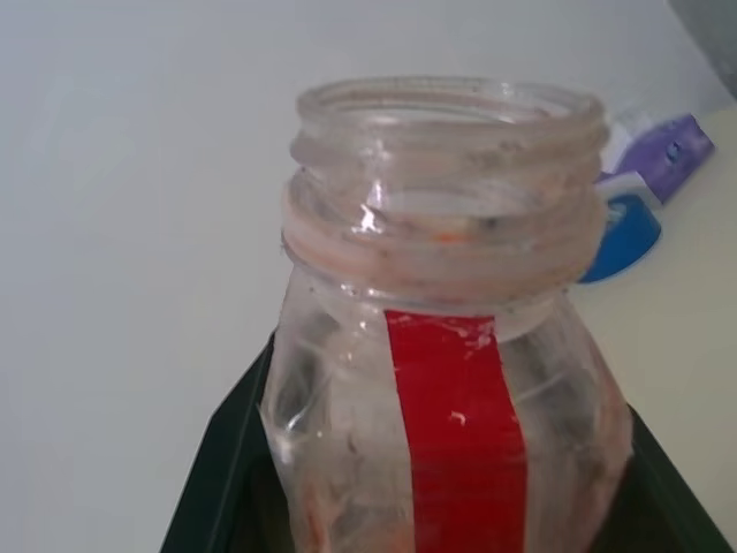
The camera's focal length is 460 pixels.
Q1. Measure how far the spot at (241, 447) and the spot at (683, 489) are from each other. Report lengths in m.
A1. Straight line: 0.064 m.

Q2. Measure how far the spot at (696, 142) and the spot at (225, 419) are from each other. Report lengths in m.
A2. Straight line: 0.701 m.

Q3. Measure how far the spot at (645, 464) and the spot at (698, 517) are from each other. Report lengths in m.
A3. Straight line: 0.009 m.

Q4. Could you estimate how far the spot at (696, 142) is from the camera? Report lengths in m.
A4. I'd estimate 0.578 m.

